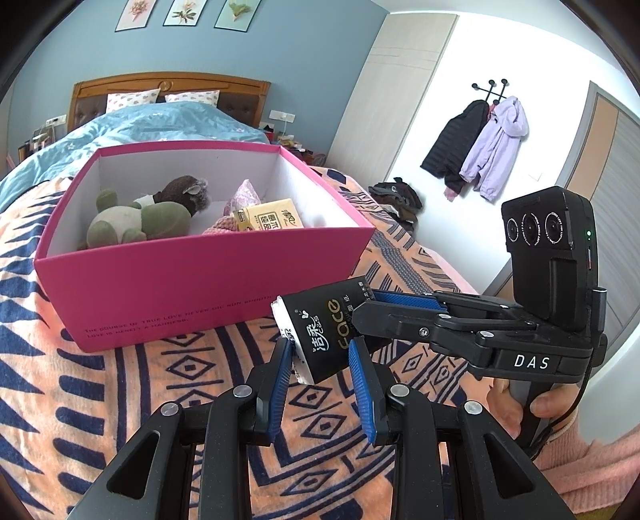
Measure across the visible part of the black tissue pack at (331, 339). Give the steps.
True size ~ 4.8 cm
Opposite edges: (318, 286), (340, 371)
Size in the image = sqrt((340 - 318)**2 + (371 - 286)**2) = 88 px
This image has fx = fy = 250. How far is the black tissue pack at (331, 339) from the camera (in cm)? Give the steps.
Distance from the camera = focal length * true size / size in the image = 250 * 4.8 / 88 = 13.6 cm
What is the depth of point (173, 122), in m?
1.05
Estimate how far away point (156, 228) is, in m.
0.20
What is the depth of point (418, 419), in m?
0.06
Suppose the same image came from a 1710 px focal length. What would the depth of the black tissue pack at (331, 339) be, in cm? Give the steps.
Distance from the camera = focal length * true size / size in the image = 1710 * 4.8 / 88 = 93.3 cm
